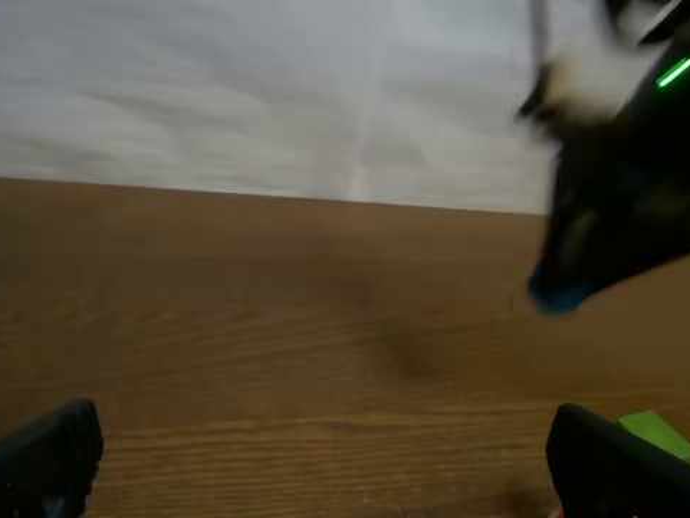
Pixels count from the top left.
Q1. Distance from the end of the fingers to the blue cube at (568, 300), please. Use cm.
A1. The blue cube at (568, 300) is located 24.1 cm from the end effector's fingertips.

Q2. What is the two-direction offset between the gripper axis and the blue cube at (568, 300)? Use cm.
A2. The sideways and vertical offset from the gripper's axis to the blue cube at (568, 300) is 14.1 cm to the right and 7.4 cm down.

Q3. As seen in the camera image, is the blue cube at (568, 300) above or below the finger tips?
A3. The blue cube at (568, 300) appears above the finger tips in the camera image.

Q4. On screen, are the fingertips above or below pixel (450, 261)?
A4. In the photo, the fingertips are below pixel (450, 261).

